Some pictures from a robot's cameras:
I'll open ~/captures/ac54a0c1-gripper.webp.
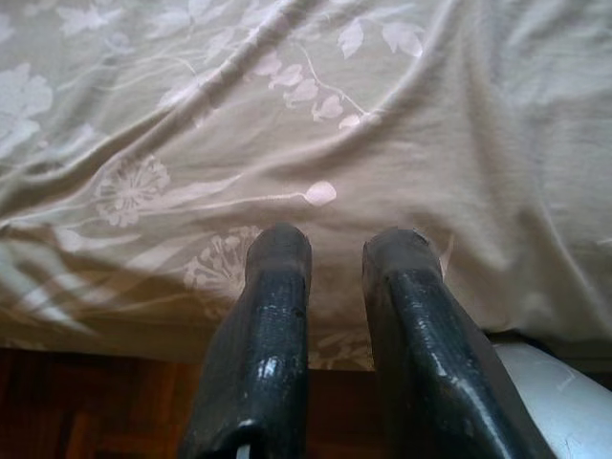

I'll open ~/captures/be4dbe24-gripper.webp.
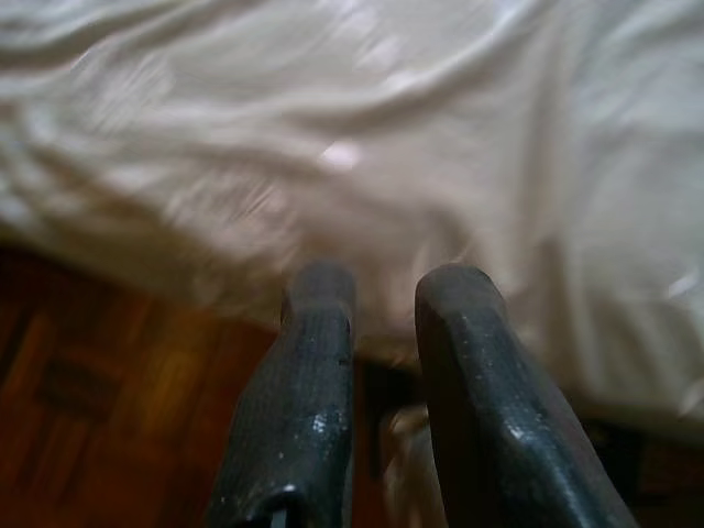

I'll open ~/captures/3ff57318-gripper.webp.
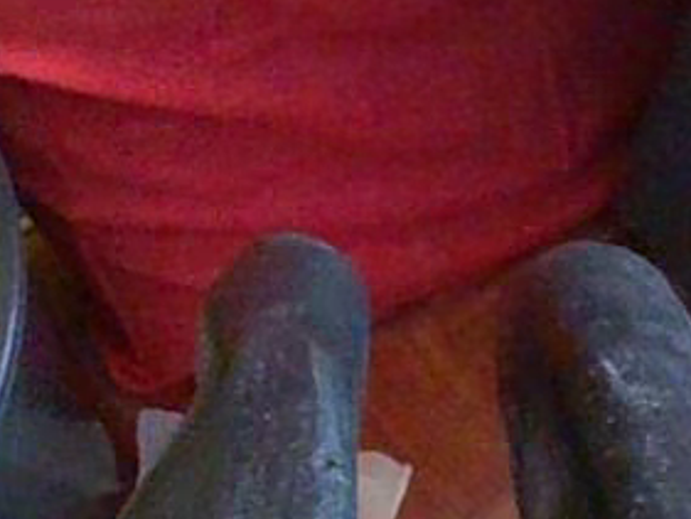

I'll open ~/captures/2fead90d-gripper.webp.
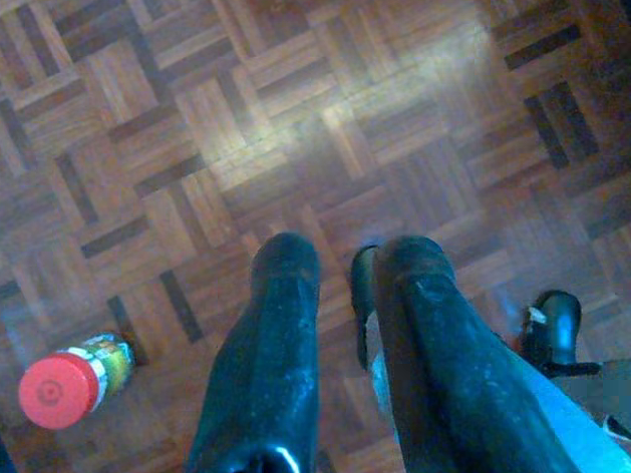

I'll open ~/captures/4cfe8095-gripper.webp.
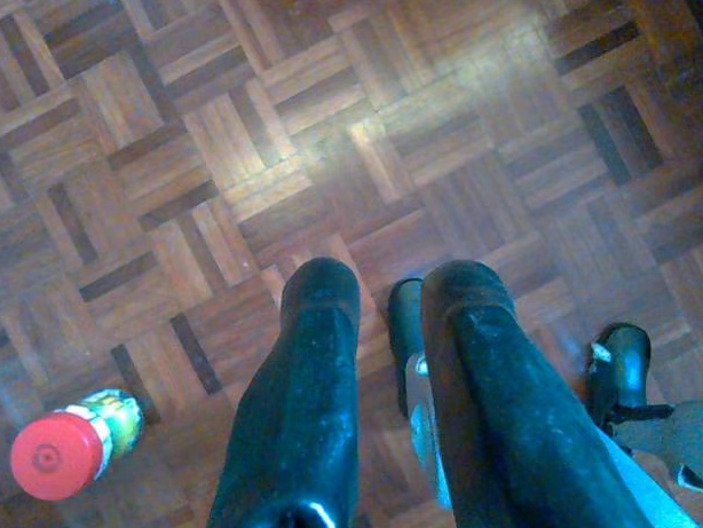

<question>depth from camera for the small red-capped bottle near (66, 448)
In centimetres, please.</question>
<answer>roughly 55.5 centimetres</answer>
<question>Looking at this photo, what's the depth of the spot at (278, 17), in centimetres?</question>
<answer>roughly 66.9 centimetres</answer>
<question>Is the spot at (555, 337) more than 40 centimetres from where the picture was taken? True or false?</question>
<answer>true</answer>
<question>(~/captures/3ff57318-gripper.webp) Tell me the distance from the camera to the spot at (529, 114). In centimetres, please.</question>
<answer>roughly 52.9 centimetres</answer>
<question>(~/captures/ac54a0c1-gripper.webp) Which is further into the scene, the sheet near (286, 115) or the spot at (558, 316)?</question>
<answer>the sheet near (286, 115)</answer>
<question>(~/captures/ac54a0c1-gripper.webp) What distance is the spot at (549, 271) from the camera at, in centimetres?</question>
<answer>roughly 24.7 centimetres</answer>
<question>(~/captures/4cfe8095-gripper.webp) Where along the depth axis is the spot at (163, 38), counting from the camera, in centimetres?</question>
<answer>roughly 67.9 centimetres</answer>
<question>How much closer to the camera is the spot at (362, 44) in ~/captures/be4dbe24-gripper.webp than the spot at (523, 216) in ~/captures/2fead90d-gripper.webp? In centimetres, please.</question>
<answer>37.0 centimetres</answer>
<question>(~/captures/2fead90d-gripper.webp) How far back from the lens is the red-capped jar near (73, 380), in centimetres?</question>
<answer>roughly 55.8 centimetres</answer>
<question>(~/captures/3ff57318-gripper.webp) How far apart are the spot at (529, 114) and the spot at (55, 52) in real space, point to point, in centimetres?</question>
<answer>roughly 26.0 centimetres</answer>
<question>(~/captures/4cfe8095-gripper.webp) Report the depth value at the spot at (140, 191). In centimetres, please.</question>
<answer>roughly 68.1 centimetres</answer>
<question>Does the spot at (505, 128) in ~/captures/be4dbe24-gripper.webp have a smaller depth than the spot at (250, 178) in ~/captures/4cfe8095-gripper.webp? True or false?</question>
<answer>true</answer>
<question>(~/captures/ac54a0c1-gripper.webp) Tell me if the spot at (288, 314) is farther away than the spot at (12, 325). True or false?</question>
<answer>false</answer>
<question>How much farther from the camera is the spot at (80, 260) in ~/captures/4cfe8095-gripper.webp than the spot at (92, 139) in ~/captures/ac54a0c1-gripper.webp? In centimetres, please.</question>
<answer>37.0 centimetres</answer>
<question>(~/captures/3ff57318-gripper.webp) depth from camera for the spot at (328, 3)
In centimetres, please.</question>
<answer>roughly 40.1 centimetres</answer>
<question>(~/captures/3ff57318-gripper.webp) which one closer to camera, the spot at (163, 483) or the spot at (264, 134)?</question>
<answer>the spot at (163, 483)</answer>
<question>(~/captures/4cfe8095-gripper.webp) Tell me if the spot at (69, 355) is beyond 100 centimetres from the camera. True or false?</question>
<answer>false</answer>
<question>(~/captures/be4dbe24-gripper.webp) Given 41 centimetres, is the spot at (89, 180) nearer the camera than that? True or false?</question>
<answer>true</answer>
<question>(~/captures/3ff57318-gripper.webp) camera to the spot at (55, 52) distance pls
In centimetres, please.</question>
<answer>roughly 37.1 centimetres</answer>
